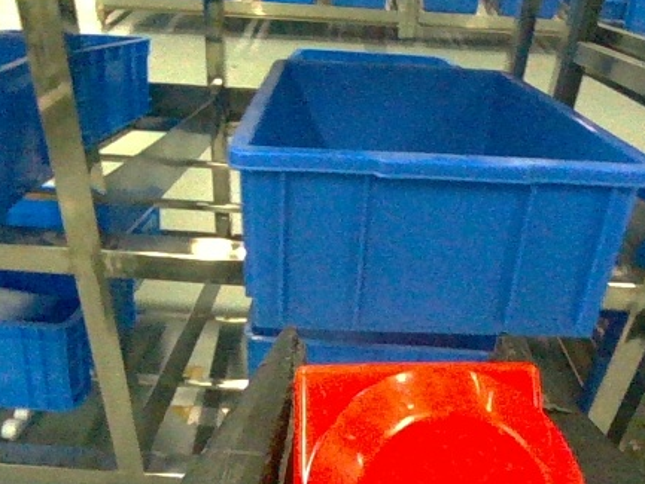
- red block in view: yes
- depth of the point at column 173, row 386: 43.5 inches
